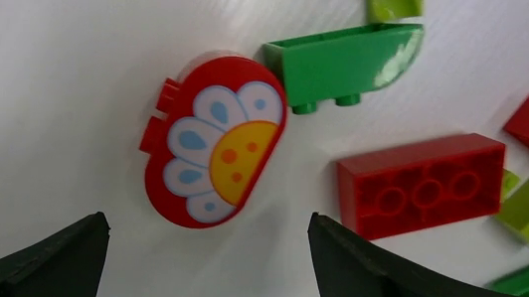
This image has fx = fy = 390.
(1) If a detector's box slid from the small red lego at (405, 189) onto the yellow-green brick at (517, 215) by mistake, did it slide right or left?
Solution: Right
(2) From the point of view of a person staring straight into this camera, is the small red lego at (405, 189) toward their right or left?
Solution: Left
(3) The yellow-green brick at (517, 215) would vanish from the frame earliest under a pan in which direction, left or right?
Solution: Left
